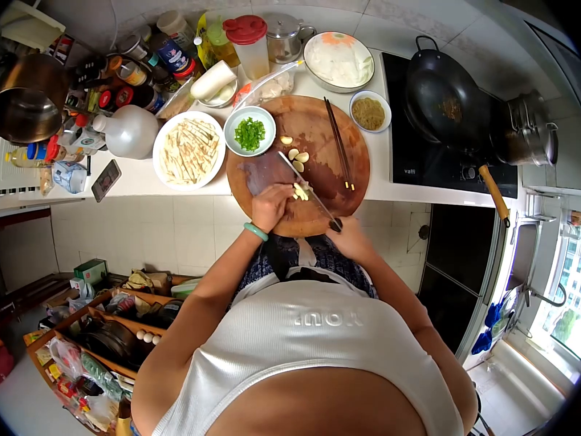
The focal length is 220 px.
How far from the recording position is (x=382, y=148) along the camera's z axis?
2.013 feet

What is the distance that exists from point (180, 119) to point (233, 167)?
0.692 feet

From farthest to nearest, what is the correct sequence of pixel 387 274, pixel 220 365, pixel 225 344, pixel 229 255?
pixel 229 255 → pixel 387 274 → pixel 225 344 → pixel 220 365

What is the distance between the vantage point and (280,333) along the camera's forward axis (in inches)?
8.77

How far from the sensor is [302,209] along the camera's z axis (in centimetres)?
56.7

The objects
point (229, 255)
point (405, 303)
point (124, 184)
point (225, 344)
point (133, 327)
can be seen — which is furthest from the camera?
point (133, 327)

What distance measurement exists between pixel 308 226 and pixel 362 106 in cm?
36.6

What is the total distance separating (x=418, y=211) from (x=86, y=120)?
192.7 centimetres

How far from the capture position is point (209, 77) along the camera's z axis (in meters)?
0.469

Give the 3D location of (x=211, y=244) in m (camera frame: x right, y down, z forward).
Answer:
(-0.529, 0.182, 1.439)

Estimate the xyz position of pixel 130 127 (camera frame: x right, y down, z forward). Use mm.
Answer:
(-401, -230, 426)

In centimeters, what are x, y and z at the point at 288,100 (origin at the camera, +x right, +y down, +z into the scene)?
(-0.2, -30.6, 52.9)

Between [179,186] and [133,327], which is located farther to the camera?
[133,327]

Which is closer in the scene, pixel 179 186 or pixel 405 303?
pixel 405 303

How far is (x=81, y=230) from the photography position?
4.557 ft

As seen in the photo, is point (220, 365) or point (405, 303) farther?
point (405, 303)

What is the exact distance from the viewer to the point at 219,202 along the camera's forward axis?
141.4 centimetres

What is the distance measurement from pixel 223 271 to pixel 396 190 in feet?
1.874

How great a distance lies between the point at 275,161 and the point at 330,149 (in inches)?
5.69

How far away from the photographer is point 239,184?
55.5 cm

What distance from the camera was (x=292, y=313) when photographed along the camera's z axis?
0.816 feet

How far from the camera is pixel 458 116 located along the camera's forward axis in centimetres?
51.6

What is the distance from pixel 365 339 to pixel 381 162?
0.541 meters
